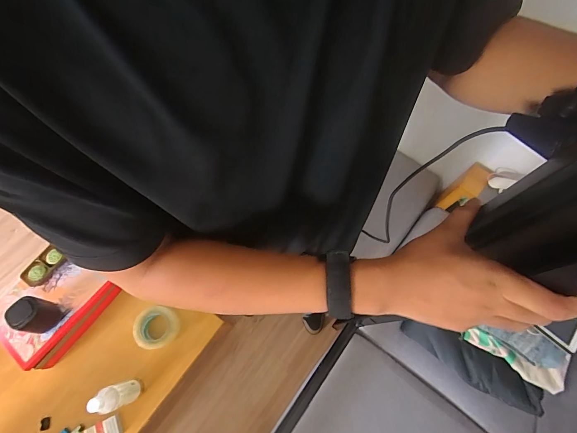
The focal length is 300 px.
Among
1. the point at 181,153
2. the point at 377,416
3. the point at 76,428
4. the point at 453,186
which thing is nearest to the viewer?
the point at 181,153

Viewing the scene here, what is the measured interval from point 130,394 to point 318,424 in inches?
22.63

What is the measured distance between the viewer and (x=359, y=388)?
39.41 inches

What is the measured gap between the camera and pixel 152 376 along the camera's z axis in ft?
2.93

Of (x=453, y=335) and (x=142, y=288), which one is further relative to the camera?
(x=453, y=335)

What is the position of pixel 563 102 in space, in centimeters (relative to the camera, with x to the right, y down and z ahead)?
(21.4, -8.8, 23.6)

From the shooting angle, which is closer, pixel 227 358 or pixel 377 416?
pixel 377 416

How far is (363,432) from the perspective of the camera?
0.96m

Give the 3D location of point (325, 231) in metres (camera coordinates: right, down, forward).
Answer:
(0.050, 0.020, 0.407)

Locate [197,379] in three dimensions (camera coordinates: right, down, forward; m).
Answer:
(-0.395, 0.708, 1.318)

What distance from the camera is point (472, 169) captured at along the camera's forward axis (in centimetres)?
106.9

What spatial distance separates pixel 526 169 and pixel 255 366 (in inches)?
47.63

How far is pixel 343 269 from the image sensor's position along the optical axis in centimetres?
27.6

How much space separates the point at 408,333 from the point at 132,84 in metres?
1.06

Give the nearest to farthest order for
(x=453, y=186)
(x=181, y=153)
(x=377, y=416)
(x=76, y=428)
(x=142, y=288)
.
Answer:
(x=181, y=153) < (x=142, y=288) < (x=76, y=428) < (x=377, y=416) < (x=453, y=186)

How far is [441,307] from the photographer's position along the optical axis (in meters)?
0.26

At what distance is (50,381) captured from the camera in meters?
0.86

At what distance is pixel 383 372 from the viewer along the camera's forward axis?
101.7 cm

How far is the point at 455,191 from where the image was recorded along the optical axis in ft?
3.70

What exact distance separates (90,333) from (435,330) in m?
1.06

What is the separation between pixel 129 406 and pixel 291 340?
66.2 centimetres

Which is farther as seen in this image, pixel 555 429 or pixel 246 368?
pixel 246 368

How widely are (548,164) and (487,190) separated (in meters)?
0.89
